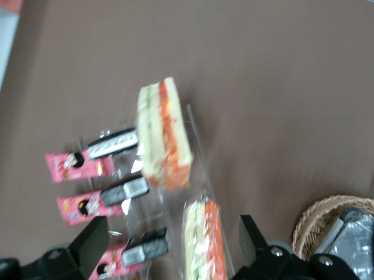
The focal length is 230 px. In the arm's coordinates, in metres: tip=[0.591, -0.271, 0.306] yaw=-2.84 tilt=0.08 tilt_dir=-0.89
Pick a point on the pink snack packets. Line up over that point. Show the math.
Pink snack packets: pixel (79, 166)
Where the gripper would land: (185, 178)
Offset right in the image ≈ -0.201 m
Offset up in the image ≈ -0.006 m (measured in the arm's xy plane; from this camera angle, the point appears above the landing spot)
Image right, in the arm's axes = (cos(yaw), sin(yaw)) = (cos(-2.84), sin(-2.84)) = (-0.955, -0.297)
Image up, in the arm's axes = (-sin(yaw), cos(yaw)) = (0.297, -0.955)
Move = offset right · image right + offset up · image up = -0.201 · (-0.955, -0.297) + (-0.006) · (0.297, -0.955) = (0.190, 0.065) m
Goal = tip + move = (0.591, -0.271) + (0.190, 0.065) = (0.781, -0.206) m
Length of the move = √(0.190² + 0.065²) = 0.201 m
Lined up before the move (within 0.02 m)? 0.201 ≥ 0.02, so no
